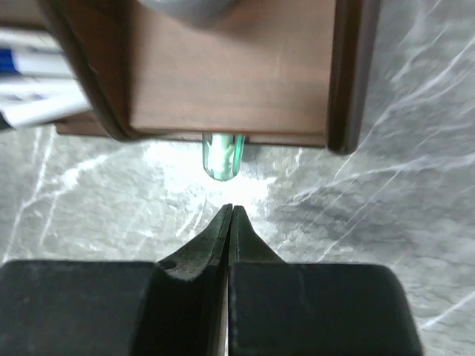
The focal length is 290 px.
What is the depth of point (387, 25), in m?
0.148
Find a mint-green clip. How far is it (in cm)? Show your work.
Position in the image: (222, 155)
Endpoints: (202, 157), (241, 157)
Size in the image = 241 − 202 = 39 px
Actual size ≈ 2.2 cm
Depth = focal length × actual size / size in the image = 290 × 2.2 / 39 = 16.4 cm
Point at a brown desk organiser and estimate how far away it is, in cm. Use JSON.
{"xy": [229, 67], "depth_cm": 8.9}
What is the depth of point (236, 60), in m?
0.088
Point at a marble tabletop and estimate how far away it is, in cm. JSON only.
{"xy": [415, 185], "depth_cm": 16.2}
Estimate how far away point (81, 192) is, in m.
0.232
